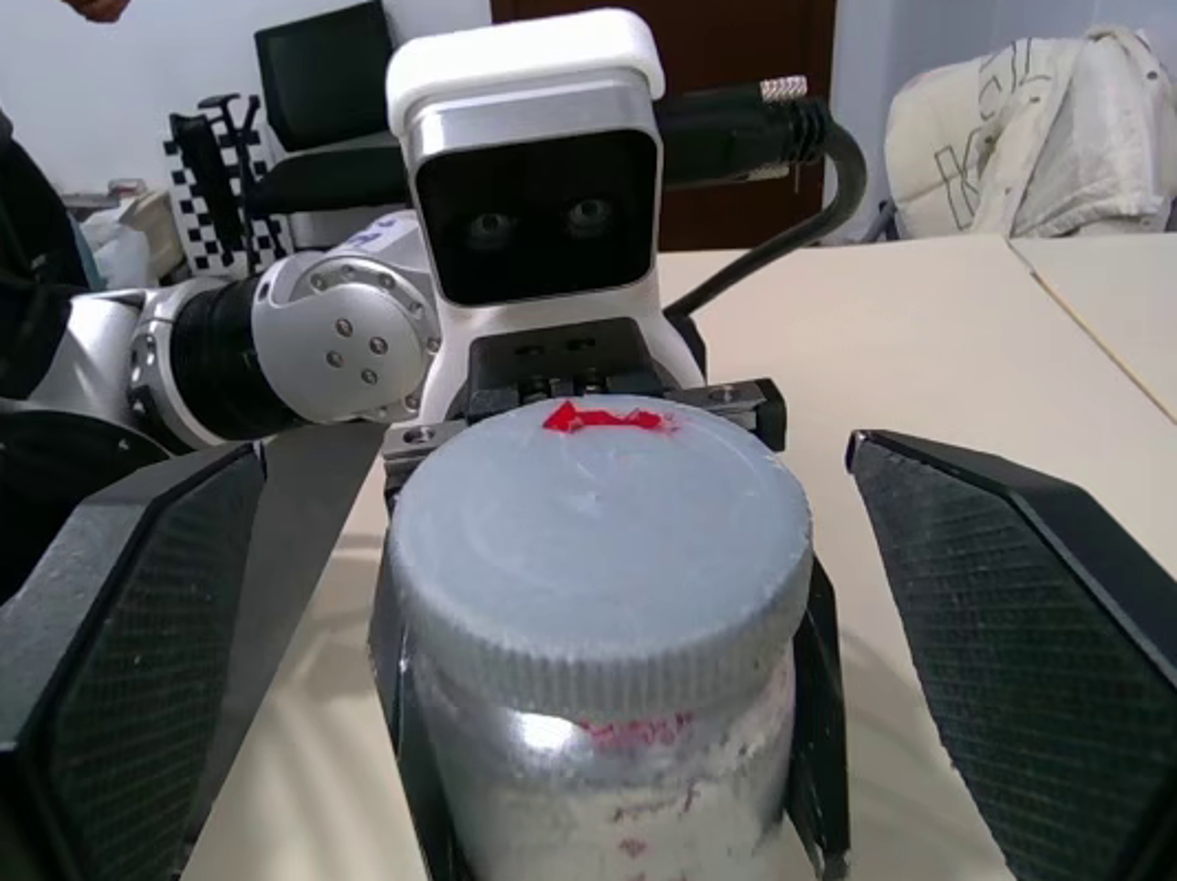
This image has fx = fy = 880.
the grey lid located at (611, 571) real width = 4.4 cm.
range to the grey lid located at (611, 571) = 8.6 cm.
